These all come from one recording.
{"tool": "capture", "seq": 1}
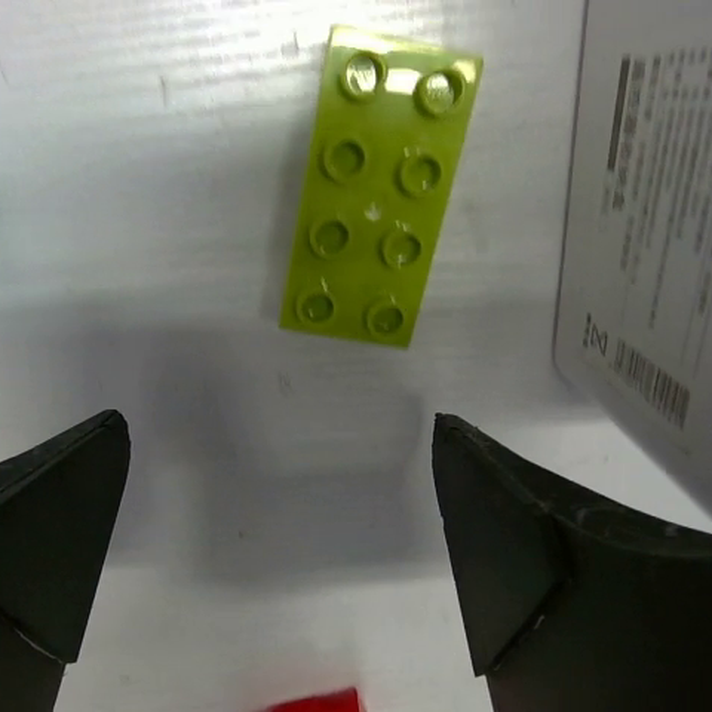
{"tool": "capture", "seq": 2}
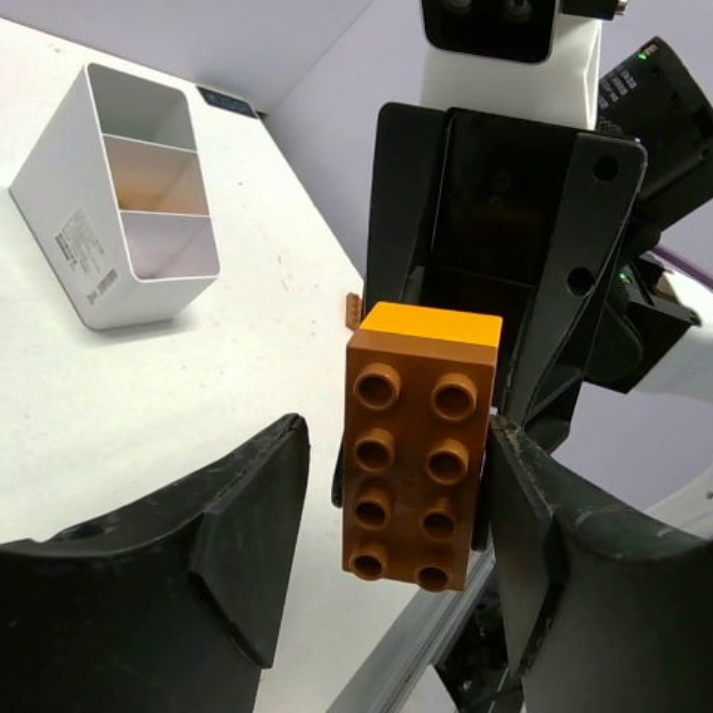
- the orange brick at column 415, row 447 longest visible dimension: 0.069 m.
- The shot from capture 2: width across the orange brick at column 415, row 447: 0.031 m.
